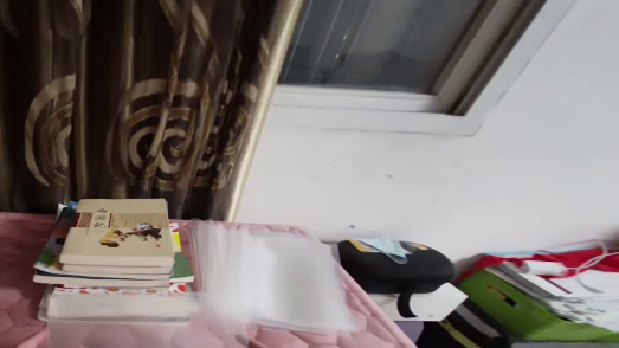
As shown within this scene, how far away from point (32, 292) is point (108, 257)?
0.541ft

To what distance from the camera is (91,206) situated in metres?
0.53

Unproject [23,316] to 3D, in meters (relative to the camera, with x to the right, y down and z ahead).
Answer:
(-0.350, 0.238, 0.366)

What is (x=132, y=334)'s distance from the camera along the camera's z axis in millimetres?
406

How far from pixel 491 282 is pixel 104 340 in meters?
1.30

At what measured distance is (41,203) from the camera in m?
0.65

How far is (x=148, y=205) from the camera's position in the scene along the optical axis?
57.2 centimetres

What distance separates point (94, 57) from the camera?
0.61 m

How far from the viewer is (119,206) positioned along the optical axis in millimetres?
553

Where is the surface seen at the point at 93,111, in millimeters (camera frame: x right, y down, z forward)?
(-369, -170, 646)

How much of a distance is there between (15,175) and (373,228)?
98.3cm

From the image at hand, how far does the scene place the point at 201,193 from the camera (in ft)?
2.63

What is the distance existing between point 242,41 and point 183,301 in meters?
0.54

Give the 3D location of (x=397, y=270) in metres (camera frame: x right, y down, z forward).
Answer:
(0.209, 0.318, 1.074)

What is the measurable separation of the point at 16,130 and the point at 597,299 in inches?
62.44

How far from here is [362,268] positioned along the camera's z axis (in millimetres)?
1040

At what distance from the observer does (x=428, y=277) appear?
44.48 inches

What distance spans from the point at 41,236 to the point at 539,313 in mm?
1376
